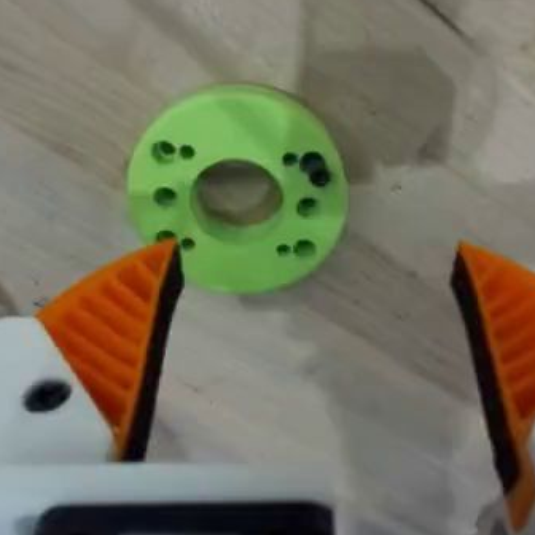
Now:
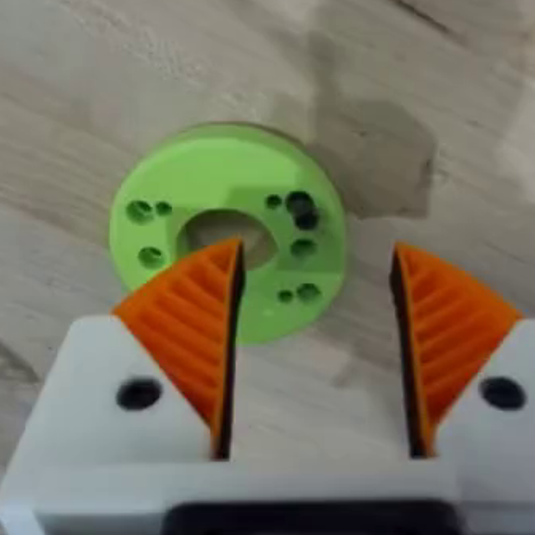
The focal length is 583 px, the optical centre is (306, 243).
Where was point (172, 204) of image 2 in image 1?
[196, 149]
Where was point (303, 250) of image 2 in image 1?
[307, 208]
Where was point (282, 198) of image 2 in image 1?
[298, 157]
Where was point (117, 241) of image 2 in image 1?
[134, 178]
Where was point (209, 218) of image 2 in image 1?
[225, 168]
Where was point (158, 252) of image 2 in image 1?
[172, 194]
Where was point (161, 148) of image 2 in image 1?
[194, 96]
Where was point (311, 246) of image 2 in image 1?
[314, 204]
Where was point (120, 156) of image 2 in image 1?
[147, 101]
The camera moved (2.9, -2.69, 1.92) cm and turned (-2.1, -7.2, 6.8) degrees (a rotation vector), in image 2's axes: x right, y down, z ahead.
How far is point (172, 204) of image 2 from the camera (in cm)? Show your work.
Same point in image 1: (196, 149)
Lens distortion: small
With the camera's turn undone = (196, 149) rotated by (2.1, 7.2, -6.8) degrees = (258, 138)
Shift in x = 258 − 172 = 86 px
Pixels from centre = 258 − 306 = -48 px
Depth = (focal length × move right − pixels from centre × move ahead) / shift = (583 × 2.9 − (-48) × 1.92) / 86 = (1690.7 − (-92.16)) / 86 = 1782.86 / 86 = 20.7 cm
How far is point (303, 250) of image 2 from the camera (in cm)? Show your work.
Same point in image 1: (307, 208)
Lens distortion: small
With the camera's turn undone = (307, 208) rotated by (2.1, 7.2, -6.8) degrees = (375, 182)
Shift in x = 375 − 303 = 72 px
Pixels from centre = 375 − 306 = 69 px
Depth = (focal length × move right − pixels from centre × move ahead) / shift = (583 × 2.9 − 69 × 1.92) / 72 = (1690.7 − 132.48) / 72 = 1558.22 / 72 = 21.6 cm
